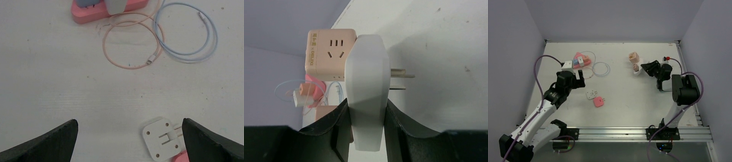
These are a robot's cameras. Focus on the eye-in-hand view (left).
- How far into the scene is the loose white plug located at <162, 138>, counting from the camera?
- 29.8 cm
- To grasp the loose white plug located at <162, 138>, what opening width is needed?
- 5.5 cm
